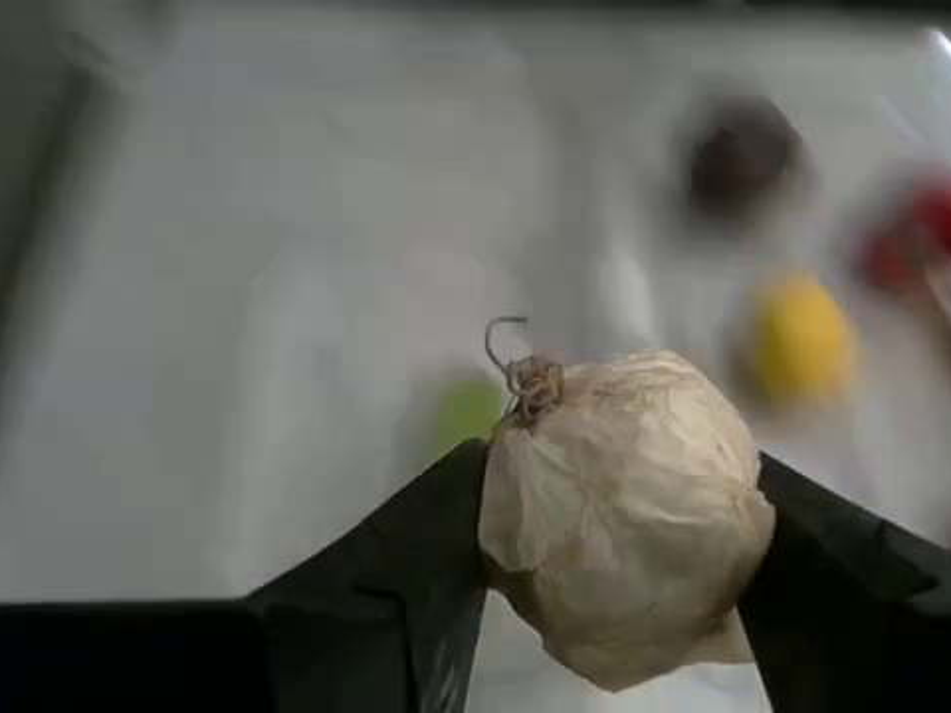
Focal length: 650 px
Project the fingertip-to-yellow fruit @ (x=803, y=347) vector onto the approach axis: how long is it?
21.4cm.

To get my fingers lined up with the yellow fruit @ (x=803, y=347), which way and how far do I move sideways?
Right by 12.4cm.

